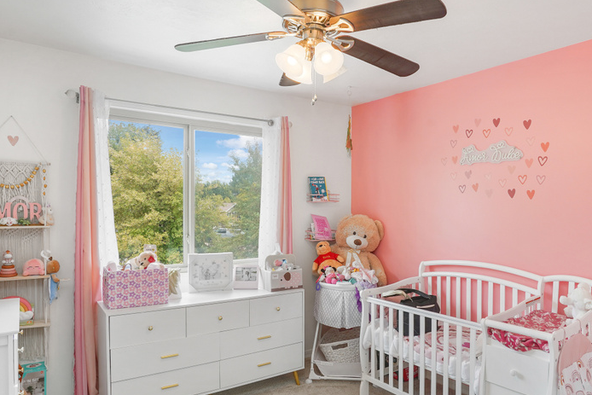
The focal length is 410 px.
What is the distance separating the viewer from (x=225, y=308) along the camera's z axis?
3.01m

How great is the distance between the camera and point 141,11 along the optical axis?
91.6 inches

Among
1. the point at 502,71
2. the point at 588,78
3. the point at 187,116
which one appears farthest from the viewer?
the point at 187,116

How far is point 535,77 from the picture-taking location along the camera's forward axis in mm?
2691

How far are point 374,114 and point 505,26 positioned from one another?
1787mm

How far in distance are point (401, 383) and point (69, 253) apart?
247 cm

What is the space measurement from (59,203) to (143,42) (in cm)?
123

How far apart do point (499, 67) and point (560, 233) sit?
126cm

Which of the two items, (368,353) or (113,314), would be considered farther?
(368,353)

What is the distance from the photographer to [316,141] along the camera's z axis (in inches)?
161

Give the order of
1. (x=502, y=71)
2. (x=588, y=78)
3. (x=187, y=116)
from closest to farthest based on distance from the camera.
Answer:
1. (x=588, y=78)
2. (x=502, y=71)
3. (x=187, y=116)

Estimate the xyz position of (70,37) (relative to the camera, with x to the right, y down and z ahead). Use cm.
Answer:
(-139, -98, 274)

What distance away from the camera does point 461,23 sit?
227 centimetres

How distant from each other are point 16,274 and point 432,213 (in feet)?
9.90

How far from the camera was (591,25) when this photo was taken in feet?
7.34

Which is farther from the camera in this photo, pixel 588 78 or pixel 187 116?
pixel 187 116

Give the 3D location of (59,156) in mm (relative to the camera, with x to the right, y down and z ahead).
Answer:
(-1598, -270, 2970)

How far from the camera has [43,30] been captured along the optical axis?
2648 mm

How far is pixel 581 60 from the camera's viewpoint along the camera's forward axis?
8.06 feet

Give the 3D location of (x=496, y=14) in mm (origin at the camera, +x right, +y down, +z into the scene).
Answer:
(1077, -976, 2155)

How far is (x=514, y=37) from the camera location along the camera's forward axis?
2.44m

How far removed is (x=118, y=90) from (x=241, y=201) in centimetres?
131

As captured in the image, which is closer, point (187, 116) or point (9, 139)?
point (9, 139)
